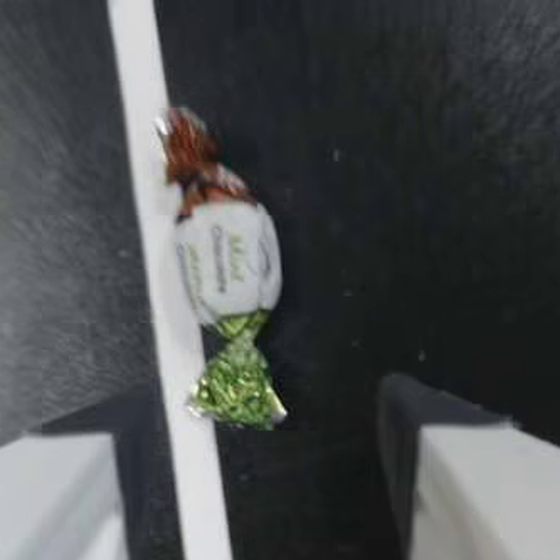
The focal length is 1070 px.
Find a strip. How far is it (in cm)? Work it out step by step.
Position in the image: (184, 439)
Edge pixels: (154, 348), (203, 341)
Size in pixels = √((203 − 154)² + (348 − 341)²) = 49 px
Real size ≈ 1.0 cm
Depth = focal length × real size ÷ size in pixels = 1070 × 1.0 ÷ 49 = 21.8 cm
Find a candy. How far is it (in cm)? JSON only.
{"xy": [224, 261], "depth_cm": 20.6}
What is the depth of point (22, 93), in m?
0.228
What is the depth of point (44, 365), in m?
0.227
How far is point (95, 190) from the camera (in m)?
0.226
